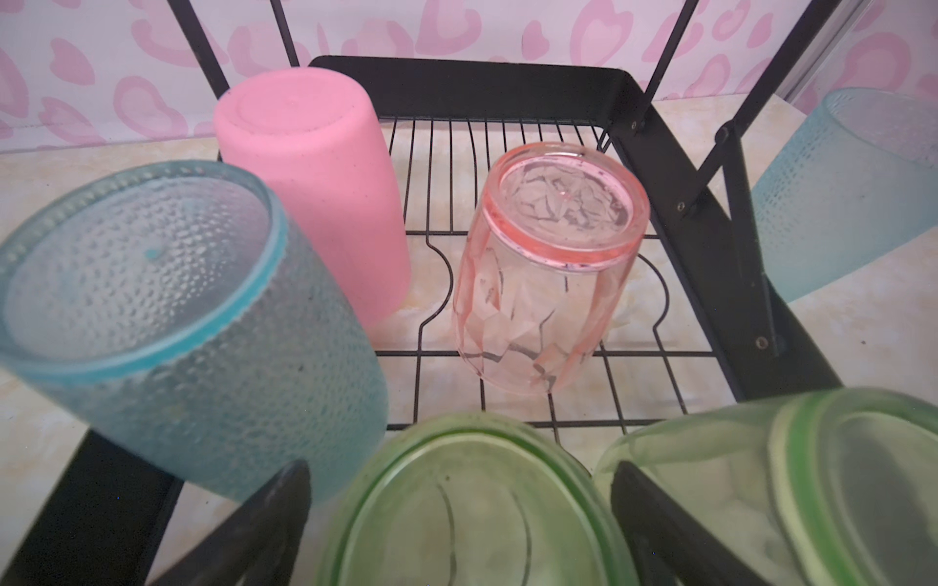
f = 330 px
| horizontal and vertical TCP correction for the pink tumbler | Left 5.0 cm and up 6.9 cm |
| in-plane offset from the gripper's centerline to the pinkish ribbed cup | Right 3.0 cm and up 4.1 cm |
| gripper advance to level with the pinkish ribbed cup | 4.4 cm |
